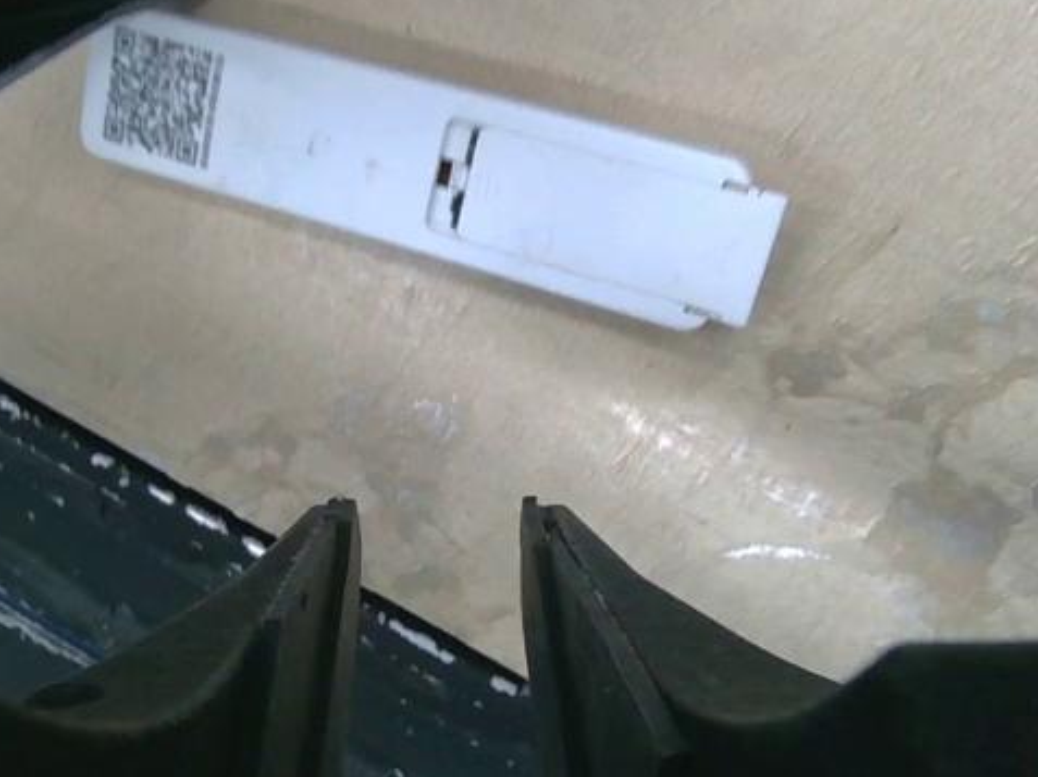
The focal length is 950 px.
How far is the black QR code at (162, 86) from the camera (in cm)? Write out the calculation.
Actual size ≈ 2.5 cm
Edges: (153, 152), (170, 40)
Size in the image = sqrt((170 - 153)^2 + (152 - 40)^2) = 113 px
Depth = focal length * actual size / size in the image = 950 * 2.5 / 113 = 21.0 cm
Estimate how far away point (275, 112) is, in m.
0.203
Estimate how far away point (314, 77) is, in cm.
19.9
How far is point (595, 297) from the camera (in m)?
0.191
